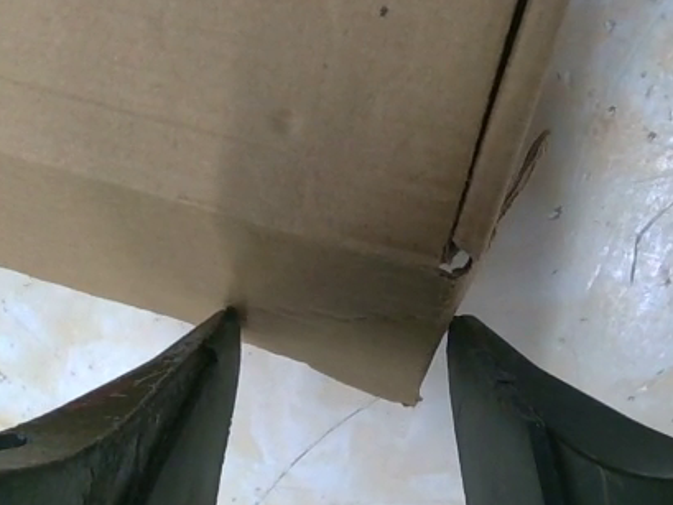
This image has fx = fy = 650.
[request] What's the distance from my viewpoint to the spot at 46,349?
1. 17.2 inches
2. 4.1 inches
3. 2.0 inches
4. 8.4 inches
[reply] 4
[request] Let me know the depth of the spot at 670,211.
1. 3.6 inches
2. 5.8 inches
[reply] 2
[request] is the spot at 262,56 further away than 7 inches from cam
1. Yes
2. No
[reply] 2
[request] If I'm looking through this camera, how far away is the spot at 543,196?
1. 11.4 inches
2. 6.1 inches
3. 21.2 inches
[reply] 2
